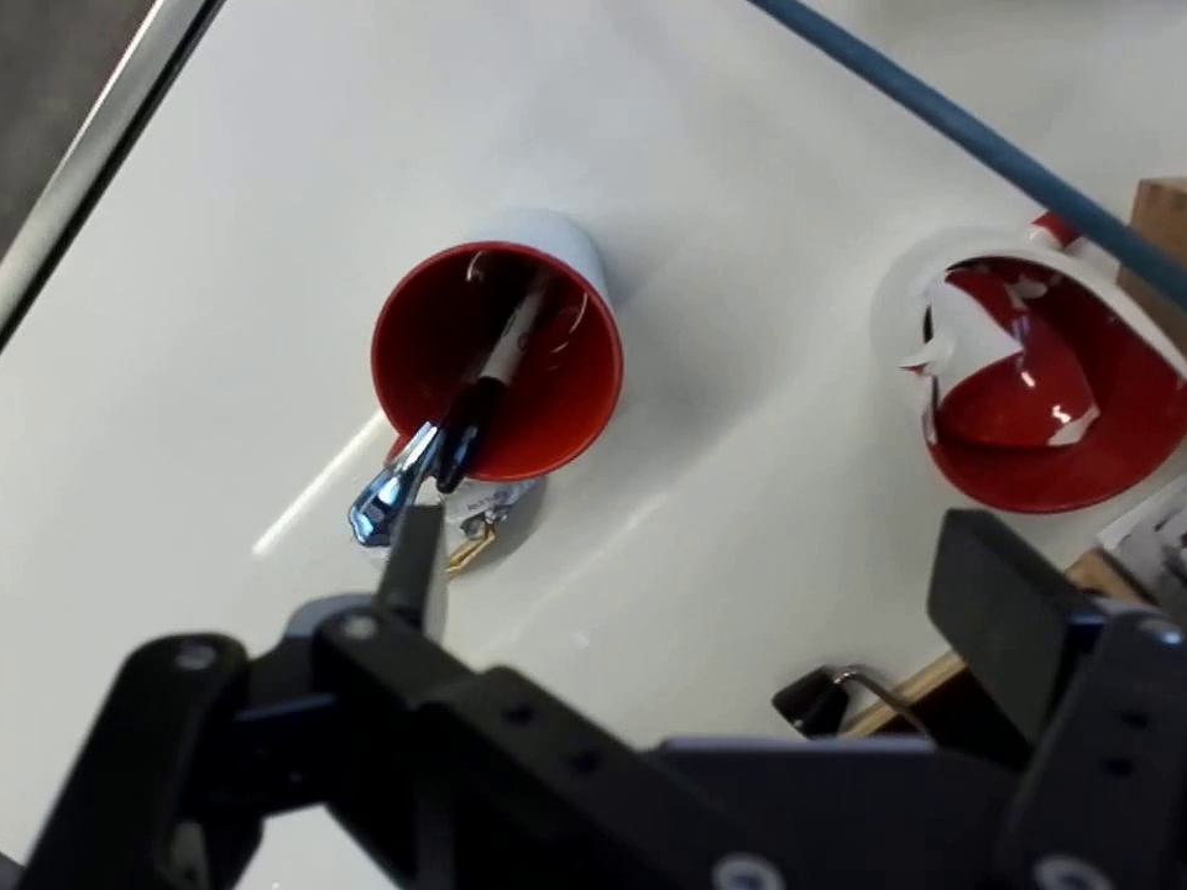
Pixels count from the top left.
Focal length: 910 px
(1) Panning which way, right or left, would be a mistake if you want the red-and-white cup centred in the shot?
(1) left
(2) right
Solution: (1) left
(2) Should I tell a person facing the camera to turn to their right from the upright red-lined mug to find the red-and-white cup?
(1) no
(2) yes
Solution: (1) no
